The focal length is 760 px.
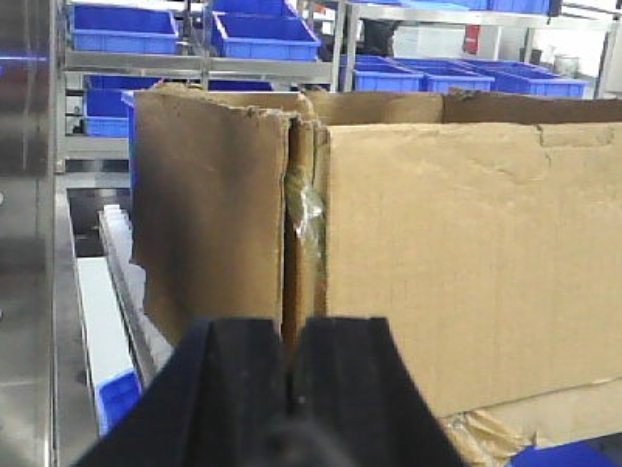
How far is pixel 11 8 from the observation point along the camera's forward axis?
0.27 metres

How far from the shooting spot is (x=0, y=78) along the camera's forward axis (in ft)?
0.91

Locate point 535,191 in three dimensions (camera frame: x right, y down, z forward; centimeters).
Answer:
(12.2, -2.3, 42.3)

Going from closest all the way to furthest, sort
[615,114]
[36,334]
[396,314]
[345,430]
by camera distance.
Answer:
1. [345,430]
2. [36,334]
3. [396,314]
4. [615,114]

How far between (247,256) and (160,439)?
13.28 inches

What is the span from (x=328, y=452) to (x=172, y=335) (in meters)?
0.48

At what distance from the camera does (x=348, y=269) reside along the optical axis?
0.38 m

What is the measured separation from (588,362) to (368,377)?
1.317ft

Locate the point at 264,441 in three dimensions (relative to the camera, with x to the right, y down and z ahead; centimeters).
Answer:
(-0.5, 2.4, 9.1)

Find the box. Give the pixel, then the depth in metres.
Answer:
(526,245), 0.430 metres

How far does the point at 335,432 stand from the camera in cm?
9.0

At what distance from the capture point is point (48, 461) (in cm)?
32.5

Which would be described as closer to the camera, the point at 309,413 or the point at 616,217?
the point at 309,413

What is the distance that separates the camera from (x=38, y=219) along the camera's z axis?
0.30 metres

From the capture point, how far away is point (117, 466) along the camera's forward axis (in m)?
0.08

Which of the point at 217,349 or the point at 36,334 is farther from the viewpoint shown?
the point at 36,334

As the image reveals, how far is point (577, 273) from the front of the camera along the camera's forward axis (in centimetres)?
44.9
